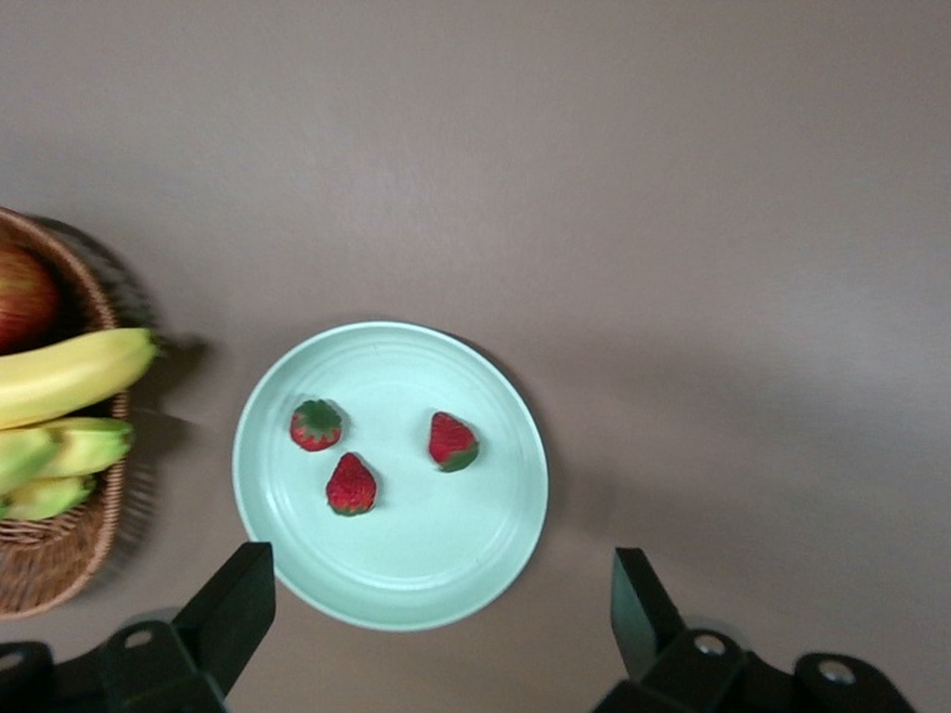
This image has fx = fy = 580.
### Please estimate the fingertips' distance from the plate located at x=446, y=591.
Looks like 8.9 inches.

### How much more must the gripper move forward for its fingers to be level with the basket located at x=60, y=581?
Roughly 8.5 inches ahead of the tips.

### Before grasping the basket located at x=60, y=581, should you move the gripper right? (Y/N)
N.

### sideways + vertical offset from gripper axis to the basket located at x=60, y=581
Move 10.9 inches to the left and 4.2 inches down.

